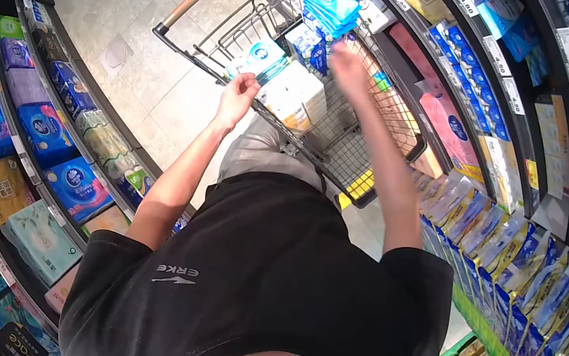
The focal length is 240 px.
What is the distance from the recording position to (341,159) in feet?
3.131

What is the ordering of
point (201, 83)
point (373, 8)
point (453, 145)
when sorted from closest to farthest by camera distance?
point (373, 8), point (453, 145), point (201, 83)

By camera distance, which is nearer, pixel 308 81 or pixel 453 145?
pixel 308 81

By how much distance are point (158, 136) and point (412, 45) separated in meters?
1.464

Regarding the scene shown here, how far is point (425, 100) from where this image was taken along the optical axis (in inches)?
31.11

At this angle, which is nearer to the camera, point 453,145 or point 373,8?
point 373,8

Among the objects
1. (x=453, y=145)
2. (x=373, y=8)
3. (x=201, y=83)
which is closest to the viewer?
(x=373, y=8)

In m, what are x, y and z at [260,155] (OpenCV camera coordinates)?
(-0.064, -0.060, 0.640)

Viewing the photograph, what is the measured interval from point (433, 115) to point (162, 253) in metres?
0.975

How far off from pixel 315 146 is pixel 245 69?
68.4 cm

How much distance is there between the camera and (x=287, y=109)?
2.047 ft

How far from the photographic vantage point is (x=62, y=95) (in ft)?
3.080

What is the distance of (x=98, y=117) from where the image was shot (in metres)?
1.116

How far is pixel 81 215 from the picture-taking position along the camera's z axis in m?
0.700

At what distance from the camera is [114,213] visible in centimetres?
86.6

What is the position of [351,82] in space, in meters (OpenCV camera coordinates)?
(0.131, -0.176, 0.421)

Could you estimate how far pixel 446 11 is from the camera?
37.1cm

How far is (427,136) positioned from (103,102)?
6.235 feet

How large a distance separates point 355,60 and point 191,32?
3.939 ft

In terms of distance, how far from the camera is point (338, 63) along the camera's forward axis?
0.445 meters

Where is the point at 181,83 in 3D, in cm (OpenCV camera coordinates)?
(-61.6, -56.8, 128.2)

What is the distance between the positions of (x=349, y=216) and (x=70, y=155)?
163.2cm
